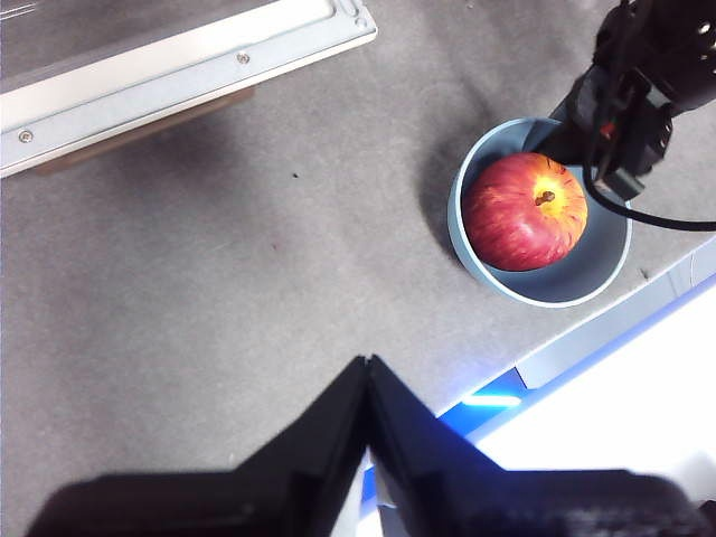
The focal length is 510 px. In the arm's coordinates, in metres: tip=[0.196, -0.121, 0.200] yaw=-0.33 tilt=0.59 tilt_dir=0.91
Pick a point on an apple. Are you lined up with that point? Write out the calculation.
Apple: pixel (526, 204)
Going straight down, the gripper lands at: (301, 372)
Offset right in the picture: about 0.124 m
Offset up in the picture: about 0.097 m
Picture right, in the arm's axes = (cos(yaw), sin(yaw)) = (cos(-0.33), sin(-0.33)) = (0.946, -0.324)
Picture up, in the arm's axes = (-sin(yaw), cos(yaw)) = (0.324, 0.946)
Move = offset right * picture right + offset up * picture up = 0.124 * (0.946, -0.324) + 0.097 * (0.324, 0.946) = (0.149, 0.052) m
Target = tip + move = (0.196, -0.121) + (0.149, 0.052) = (0.345, -0.069) m
Distance to move = sqrt(0.149^2 + 0.052^2) = 0.158 m
Lined up (within 0.02 m)? 0.158 >= 0.02, so no
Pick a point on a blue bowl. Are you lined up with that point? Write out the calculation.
Blue bowl: pixel (573, 280)
Going straight down, the gripper lands at: (301, 372)
Offset right in the picture: about 0.169 m
Offset up in the picture: about 0.057 m
Picture right, in the arm's axes = (cos(yaw), sin(yaw)) = (cos(-0.33), sin(-0.33)) = (0.946, -0.324)
Picture up, in the arm's axes = (-sin(yaw), cos(yaw)) = (0.324, 0.946)
Move = offset right * picture right + offset up * picture up = 0.169 * (0.946, -0.324) + 0.057 * (0.324, 0.946) = (0.178, -0.001) m
Target = tip + move = (0.196, -0.121) + (0.178, -0.001) = (0.374, -0.122) m
Distance to move = sqrt(0.178^2 + (-0.001)^2) = 0.178 m
Lined up (within 0.02 m)? 0.178 >= 0.02, so no
